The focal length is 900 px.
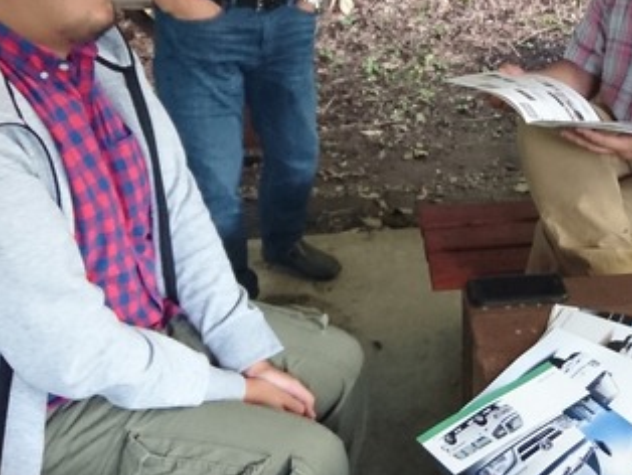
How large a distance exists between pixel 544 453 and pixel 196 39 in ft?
5.02

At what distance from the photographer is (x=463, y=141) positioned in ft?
11.0

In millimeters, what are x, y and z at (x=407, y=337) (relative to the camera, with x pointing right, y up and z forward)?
(280, -300, 2766)

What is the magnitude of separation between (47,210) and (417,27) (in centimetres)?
209

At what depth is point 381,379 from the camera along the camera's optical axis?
2605 millimetres

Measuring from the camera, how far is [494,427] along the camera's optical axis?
4.46ft

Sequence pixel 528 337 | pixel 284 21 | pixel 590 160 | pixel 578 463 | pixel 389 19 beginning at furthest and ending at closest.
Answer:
pixel 389 19 > pixel 284 21 > pixel 590 160 > pixel 528 337 > pixel 578 463

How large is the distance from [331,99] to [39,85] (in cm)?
189

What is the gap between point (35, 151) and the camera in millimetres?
1429

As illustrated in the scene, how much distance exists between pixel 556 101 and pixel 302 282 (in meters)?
1.39

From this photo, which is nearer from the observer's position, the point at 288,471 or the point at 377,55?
the point at 288,471

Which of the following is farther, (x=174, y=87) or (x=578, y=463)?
(x=174, y=87)

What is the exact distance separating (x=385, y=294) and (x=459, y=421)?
1.58m

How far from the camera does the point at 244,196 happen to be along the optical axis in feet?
11.1

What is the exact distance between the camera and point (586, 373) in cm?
142

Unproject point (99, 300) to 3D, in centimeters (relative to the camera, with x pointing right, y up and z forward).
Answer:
(-34, -10, 150)

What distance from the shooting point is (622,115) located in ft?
7.21

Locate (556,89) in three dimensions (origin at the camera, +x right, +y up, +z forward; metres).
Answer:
(0.52, 0.32, 1.91)

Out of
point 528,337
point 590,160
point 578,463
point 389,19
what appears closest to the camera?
point 578,463

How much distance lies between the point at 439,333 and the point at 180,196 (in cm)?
121

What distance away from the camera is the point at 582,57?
2.32m

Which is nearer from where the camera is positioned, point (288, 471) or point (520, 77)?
point (288, 471)

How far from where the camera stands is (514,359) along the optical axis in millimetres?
1487
